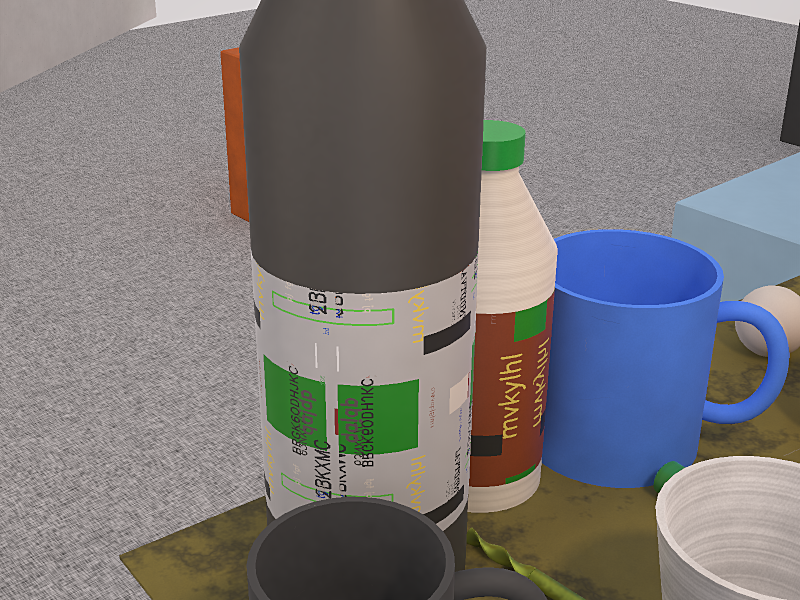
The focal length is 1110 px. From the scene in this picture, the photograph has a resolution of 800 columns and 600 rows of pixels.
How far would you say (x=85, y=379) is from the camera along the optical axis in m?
2.305

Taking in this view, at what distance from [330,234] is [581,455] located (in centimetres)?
22.3

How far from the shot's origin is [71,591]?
1730 mm

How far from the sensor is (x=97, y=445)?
6.854 ft

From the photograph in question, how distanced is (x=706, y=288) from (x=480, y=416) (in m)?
0.141

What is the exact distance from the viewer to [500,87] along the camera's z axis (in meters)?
4.279

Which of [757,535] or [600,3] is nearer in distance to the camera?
[757,535]

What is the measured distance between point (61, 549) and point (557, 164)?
2.150 meters

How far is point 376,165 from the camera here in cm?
37.1

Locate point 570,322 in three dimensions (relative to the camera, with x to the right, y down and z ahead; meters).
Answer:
(0.080, 0.011, 0.523)

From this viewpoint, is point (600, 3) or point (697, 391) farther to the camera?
point (600, 3)

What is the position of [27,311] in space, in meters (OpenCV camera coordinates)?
(-0.864, 0.027, 2.578)

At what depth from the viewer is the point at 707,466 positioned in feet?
1.420

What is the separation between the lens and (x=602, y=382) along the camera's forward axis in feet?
1.726

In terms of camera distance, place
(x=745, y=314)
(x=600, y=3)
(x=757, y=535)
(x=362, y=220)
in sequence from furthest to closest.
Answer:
(x=600, y=3) > (x=745, y=314) > (x=757, y=535) > (x=362, y=220)

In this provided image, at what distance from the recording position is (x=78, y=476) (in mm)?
2001

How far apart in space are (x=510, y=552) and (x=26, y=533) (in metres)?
1.534
